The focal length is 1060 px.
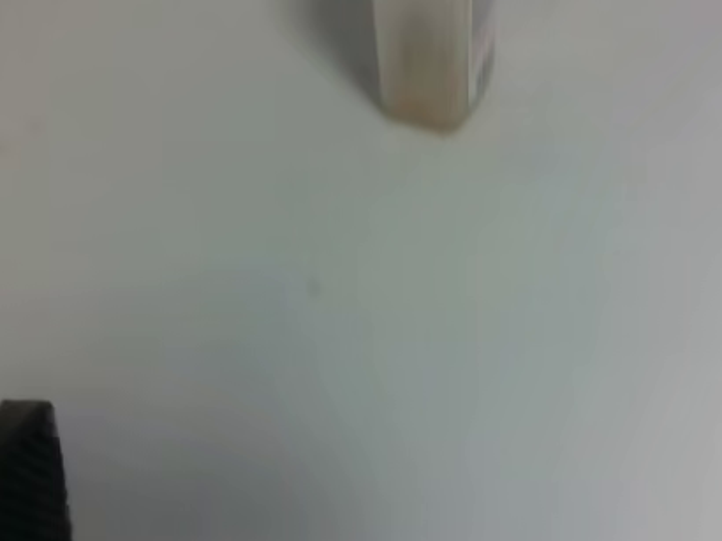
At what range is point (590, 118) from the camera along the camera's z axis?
0.421 m

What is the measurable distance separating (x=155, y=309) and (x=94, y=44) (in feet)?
0.455

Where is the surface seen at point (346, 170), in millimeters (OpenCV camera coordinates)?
(-6, -39, 413)

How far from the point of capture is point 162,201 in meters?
0.408

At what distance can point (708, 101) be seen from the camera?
1.391ft

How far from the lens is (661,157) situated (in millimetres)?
409

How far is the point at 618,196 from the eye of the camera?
15.74 inches

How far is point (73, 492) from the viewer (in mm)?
345

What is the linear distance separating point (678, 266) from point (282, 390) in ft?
0.488

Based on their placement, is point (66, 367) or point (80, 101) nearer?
point (66, 367)

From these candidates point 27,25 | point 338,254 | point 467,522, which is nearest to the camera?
point 467,522

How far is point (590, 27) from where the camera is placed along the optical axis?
44.9cm

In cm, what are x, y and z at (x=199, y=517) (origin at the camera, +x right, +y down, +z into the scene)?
(-5.1, 7.7, 33.9)

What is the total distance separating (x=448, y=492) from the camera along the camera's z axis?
0.340 meters

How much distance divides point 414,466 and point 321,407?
37 millimetres

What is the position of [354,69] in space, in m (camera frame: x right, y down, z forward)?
(-0.003, -0.084, 0.441)

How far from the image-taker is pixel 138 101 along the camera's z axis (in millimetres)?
436

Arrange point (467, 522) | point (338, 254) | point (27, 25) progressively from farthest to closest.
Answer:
1. point (27, 25)
2. point (338, 254)
3. point (467, 522)

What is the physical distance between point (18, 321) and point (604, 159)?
0.226 metres

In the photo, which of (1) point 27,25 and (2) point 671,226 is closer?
(2) point 671,226

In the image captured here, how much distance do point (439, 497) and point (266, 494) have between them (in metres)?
0.055

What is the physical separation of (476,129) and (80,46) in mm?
174

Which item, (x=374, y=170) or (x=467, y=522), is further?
(x=374, y=170)
